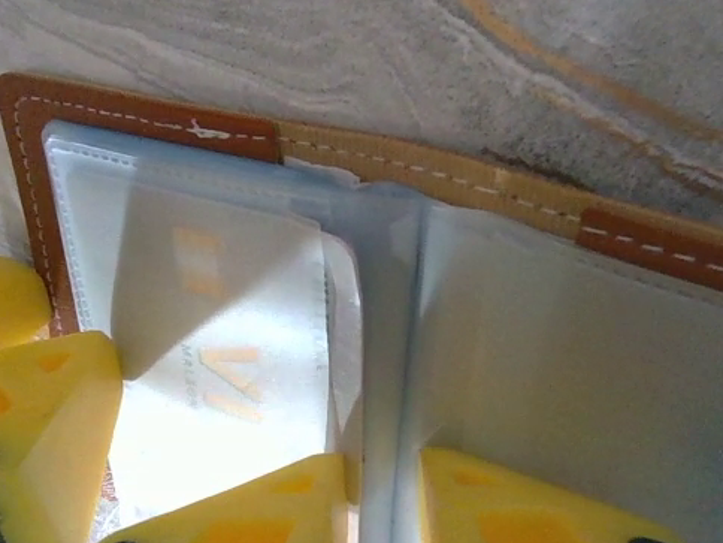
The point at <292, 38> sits 78 mm from the camera.
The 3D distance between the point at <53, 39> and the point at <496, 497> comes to 99 mm.
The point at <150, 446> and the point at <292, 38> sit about 83 mm from each other.
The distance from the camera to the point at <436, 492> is 76 mm.
